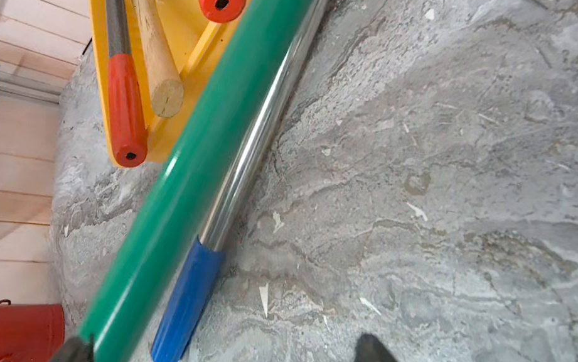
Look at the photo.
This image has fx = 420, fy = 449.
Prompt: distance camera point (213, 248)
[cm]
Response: 33.4 cm

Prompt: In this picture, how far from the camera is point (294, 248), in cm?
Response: 29.9 cm

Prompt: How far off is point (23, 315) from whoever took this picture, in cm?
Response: 58.7 cm

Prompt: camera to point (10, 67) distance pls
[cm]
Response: 80.3 cm

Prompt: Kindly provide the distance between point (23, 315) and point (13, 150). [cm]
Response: 35.2 cm

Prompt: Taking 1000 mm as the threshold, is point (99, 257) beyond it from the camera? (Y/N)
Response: N

